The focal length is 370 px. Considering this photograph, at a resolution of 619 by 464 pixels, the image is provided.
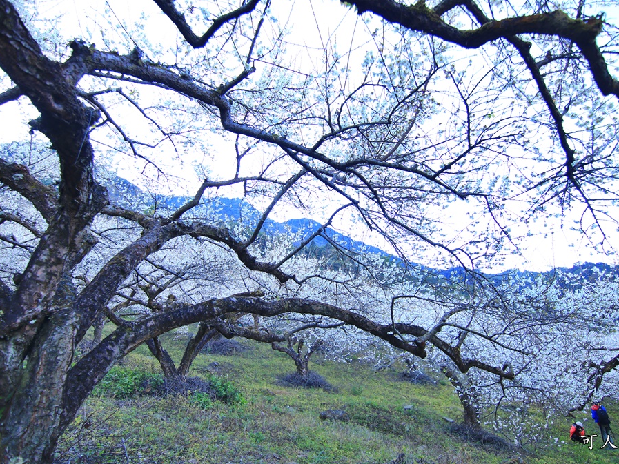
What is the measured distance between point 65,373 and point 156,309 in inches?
186

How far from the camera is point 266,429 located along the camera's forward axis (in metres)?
7.77

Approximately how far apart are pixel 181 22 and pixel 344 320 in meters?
3.24

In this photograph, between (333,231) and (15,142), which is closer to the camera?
(333,231)

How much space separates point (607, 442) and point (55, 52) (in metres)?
17.0

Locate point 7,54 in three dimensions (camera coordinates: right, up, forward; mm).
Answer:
(-1818, 1073, 2293)

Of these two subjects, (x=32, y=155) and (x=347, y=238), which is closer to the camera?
(x=347, y=238)

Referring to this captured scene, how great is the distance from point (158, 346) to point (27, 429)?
718cm

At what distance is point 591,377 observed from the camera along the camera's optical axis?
8.28 meters

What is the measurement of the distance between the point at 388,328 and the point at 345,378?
635 inches

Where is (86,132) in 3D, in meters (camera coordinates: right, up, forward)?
(-1.61, 0.72, 2.72)

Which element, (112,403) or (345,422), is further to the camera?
(345,422)

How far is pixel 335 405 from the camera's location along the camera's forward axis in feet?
41.5

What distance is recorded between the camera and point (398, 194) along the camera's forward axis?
13.0ft

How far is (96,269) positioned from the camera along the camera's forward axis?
14175 millimetres

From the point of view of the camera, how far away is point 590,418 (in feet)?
48.6

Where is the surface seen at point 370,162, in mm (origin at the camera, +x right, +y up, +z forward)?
(544, 613, 3213)

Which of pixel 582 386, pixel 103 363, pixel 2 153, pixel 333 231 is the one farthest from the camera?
pixel 582 386

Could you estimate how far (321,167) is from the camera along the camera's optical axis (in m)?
4.59

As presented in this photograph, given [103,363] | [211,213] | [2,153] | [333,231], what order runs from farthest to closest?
[211,213]
[2,153]
[333,231]
[103,363]

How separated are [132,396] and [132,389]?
40 cm

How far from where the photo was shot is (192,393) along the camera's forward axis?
31.4 ft

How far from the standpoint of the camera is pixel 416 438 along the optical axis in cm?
1011
